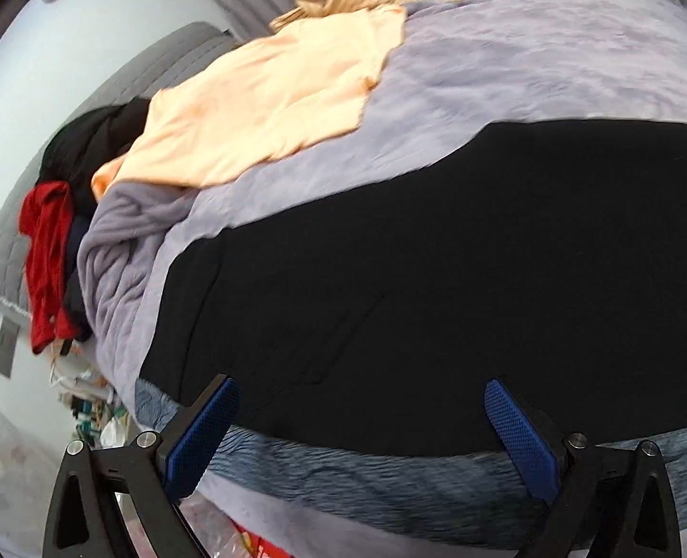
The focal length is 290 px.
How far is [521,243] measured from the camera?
11.5 cm

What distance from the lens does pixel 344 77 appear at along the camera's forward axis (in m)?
0.366

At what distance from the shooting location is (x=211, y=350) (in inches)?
7.30

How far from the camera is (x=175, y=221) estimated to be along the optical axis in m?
0.405

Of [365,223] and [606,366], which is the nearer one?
[606,366]

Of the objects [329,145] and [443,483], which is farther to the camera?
[329,145]

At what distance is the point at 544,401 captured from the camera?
0.269ft

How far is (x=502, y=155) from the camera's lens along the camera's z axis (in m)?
0.137

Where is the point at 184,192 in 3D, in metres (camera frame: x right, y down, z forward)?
(-0.249, -0.135, 0.399)

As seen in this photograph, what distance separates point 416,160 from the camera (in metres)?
0.202

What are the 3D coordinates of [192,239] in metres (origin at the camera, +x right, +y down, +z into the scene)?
(-0.193, -0.052, 0.340)

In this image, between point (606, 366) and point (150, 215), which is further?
point (150, 215)

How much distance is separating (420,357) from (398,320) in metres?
0.021

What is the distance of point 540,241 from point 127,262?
514mm

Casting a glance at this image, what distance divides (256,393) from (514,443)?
0.129 meters

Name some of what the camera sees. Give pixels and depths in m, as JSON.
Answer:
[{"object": "bed", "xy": [525, 66], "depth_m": 0.194}, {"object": "peach garment", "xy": [263, 104], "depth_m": 0.394}, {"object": "pants", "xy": [429, 276], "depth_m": 0.134}]

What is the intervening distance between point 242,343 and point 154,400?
0.363 feet

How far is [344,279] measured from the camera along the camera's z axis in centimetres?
15.8
